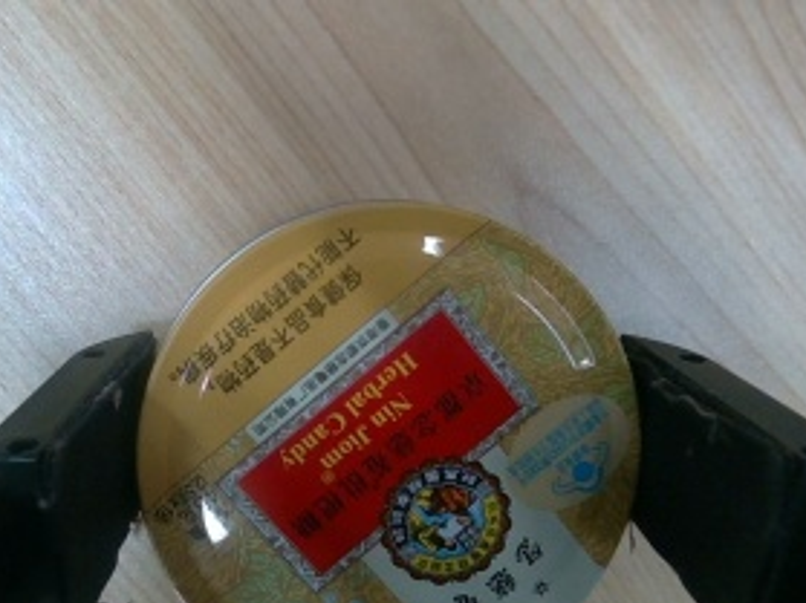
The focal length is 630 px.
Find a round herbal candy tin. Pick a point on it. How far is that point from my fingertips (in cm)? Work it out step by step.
Where the fingertips would meet: pixel (365, 394), depth ≈ 11.2 cm
Round herbal candy tin: pixel (388, 431), depth ≈ 8.0 cm
Ahead = object depth − fingertip depth = 8.0 − 11.2 = -3.2 cm
Right of the fingertips ≈ 0.0 cm
Down from the fingertips ≈ 0.2 cm
Distance = √(ahead² + right² + down²) = √((-3.2)² + 0.0² + 0.2²) = 3.2 cm
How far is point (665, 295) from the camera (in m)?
0.111
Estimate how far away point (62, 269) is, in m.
0.103
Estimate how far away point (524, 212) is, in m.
0.107
